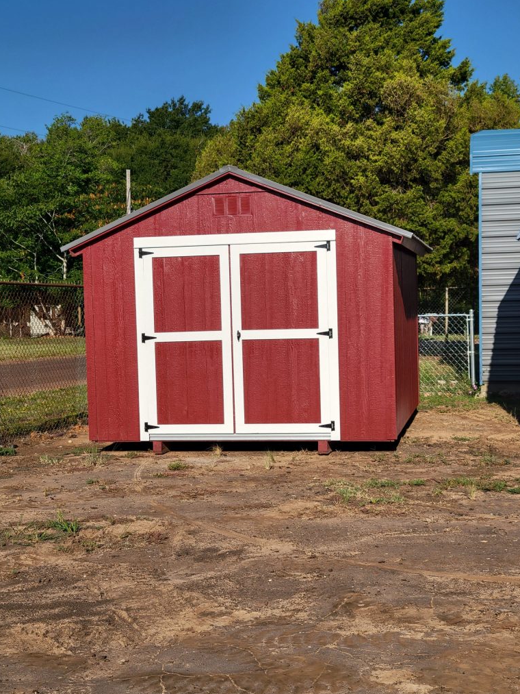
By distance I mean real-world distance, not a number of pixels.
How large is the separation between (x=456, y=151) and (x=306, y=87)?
719 cm

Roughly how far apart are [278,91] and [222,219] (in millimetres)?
20903

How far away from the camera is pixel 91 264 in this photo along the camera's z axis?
32.9 ft

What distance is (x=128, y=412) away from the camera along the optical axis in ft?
32.6

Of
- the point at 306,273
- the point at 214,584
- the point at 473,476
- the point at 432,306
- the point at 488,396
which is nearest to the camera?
the point at 214,584

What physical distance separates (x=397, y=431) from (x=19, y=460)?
4434mm

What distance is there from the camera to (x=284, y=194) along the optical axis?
31.1ft

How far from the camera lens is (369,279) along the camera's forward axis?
936cm

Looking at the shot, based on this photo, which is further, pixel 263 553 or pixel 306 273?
pixel 306 273

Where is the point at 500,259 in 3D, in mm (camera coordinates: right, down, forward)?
(4003, -1458, 13691)

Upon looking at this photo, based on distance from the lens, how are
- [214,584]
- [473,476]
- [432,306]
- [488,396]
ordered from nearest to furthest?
[214,584]
[473,476]
[488,396]
[432,306]

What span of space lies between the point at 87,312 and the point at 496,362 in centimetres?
704

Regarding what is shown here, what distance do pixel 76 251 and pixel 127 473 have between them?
3.02m

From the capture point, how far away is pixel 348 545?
5.70 meters

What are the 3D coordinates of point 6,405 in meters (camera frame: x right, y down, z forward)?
(-4.17, 0.97, 13.54)

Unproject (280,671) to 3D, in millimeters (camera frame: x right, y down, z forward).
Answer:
(92, 1432, 3641)

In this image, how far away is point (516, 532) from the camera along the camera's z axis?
591 centimetres

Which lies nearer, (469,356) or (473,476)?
(473,476)

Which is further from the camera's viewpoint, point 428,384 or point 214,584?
point 428,384

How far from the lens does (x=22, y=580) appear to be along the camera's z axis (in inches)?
200

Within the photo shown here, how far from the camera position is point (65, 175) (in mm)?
31847

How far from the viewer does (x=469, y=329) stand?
47.7 feet

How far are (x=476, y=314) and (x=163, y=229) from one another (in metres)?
21.5
